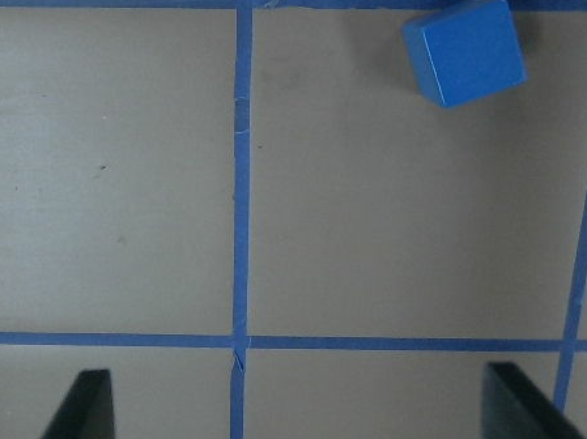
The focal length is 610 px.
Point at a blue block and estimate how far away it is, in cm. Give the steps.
Position in the image: (464, 55)
Opposite edges: (413, 69), (516, 35)
Apparent span = sqrt((516 - 413)^2 + (69 - 35)^2) = 108 px
Actual span ≈ 6.2 cm
Distance from the camera = focal length * actual span / apparent span = 610 * 6.2 / 108 = 35.0 cm
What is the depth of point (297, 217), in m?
0.417
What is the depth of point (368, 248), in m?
0.422
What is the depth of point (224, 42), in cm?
38.9
